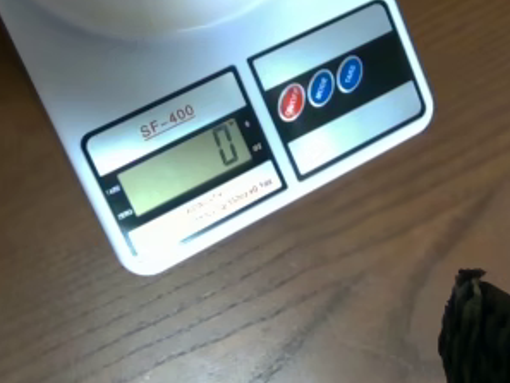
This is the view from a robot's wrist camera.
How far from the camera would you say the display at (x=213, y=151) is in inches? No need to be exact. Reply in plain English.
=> Roughly 9in.
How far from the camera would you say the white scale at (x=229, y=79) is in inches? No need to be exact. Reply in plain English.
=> Roughly 9in.
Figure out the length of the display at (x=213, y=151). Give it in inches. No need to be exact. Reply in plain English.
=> 2in.
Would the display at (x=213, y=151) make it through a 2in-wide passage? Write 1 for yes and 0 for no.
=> 1
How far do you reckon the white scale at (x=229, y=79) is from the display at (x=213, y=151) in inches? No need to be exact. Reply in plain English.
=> 1in or so.
